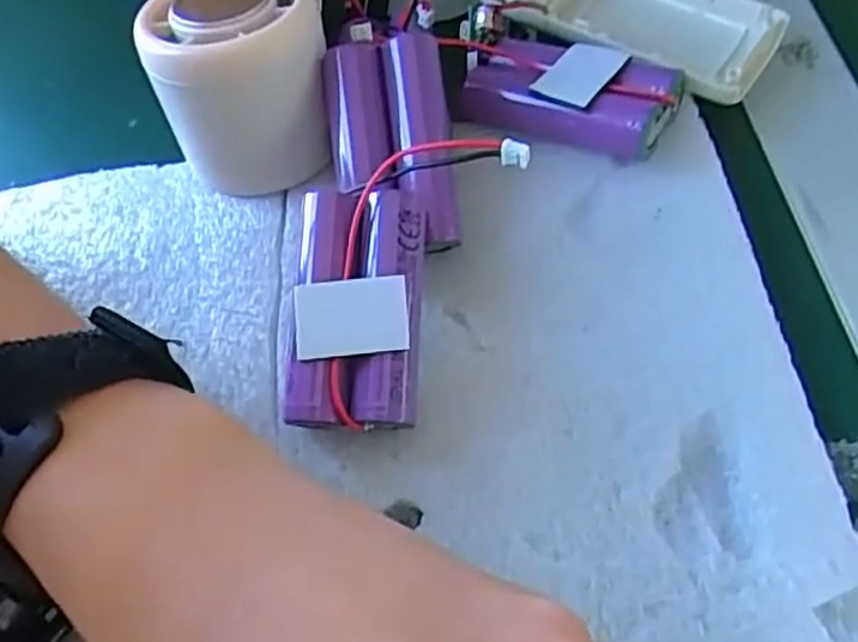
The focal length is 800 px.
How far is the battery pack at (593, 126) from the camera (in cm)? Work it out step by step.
Edge pixels: (469, 70), (671, 119)
Real span ≈ 6.9 cm
Span in the image = sqrt((671 - 469)^2 + (119 - 70)^2) = 208 px
Distance = focal length * real span / span in the image = 800 * 6.9 / 208 = 26.5 cm
